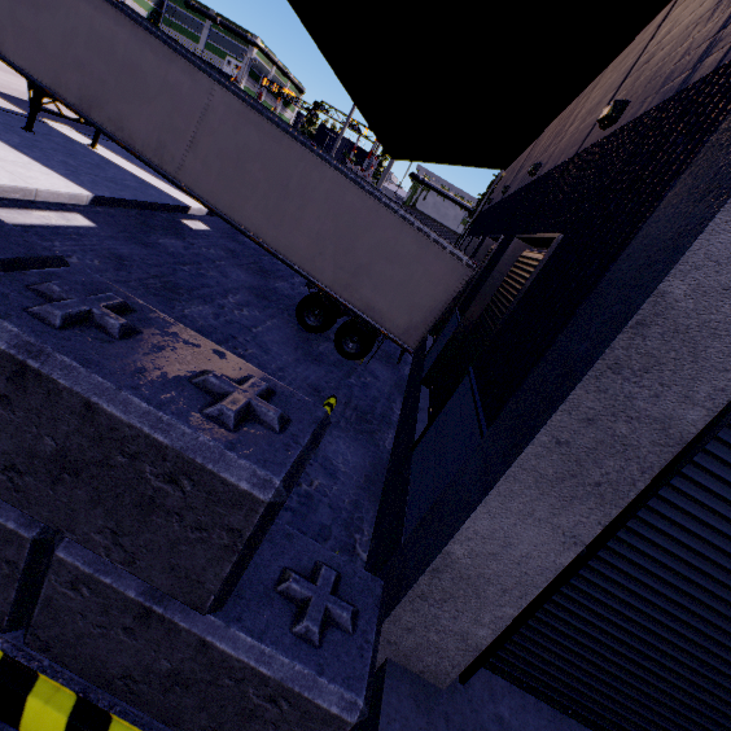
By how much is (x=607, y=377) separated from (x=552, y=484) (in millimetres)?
718

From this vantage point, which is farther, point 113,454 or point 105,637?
point 105,637

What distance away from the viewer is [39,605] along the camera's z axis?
2.38 meters

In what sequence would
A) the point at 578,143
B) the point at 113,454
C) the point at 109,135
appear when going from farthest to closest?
the point at 109,135 > the point at 578,143 > the point at 113,454

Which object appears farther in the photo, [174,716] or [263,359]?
[263,359]

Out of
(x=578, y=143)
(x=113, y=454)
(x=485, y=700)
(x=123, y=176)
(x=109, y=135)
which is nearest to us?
(x=113, y=454)

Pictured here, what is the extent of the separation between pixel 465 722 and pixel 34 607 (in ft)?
9.78

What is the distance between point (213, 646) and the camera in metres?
2.24

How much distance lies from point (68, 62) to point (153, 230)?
167 inches

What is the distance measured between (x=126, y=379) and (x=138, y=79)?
1162 cm

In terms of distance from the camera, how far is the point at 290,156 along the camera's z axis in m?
10.1

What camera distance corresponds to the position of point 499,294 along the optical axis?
7.59m

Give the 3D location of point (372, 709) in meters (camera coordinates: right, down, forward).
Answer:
(0.05, 2.42, 2.89)

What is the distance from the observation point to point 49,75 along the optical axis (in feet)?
34.5

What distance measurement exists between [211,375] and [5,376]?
0.89 metres

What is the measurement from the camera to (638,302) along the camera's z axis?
218cm

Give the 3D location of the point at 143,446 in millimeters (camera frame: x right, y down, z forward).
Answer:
(-1024, 373, 1920)

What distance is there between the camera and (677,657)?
124 inches

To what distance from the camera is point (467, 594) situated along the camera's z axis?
9.32 ft

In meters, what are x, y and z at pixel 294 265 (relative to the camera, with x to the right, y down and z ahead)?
(-1.83, -2.62, 10.86)

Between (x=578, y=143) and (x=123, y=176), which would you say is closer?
(x=578, y=143)

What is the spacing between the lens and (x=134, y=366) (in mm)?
2124

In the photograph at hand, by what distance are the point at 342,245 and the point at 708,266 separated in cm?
914
